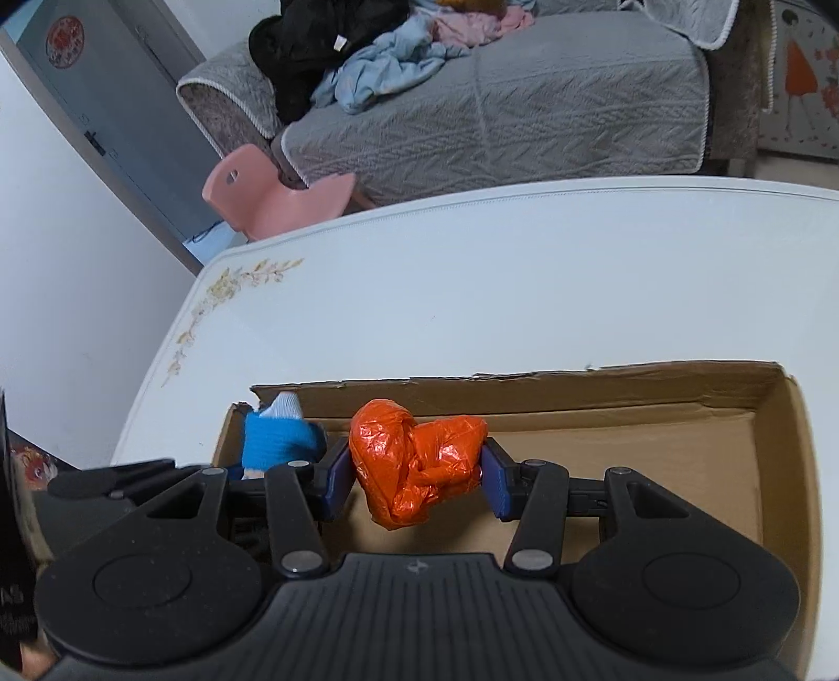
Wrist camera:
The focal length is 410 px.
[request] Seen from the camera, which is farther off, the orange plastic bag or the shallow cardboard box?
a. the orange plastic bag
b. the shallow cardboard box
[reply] b. the shallow cardboard box
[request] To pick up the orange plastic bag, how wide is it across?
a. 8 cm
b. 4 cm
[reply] b. 4 cm
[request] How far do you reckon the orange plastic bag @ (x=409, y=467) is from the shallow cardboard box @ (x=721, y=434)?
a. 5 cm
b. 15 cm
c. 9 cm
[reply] b. 15 cm
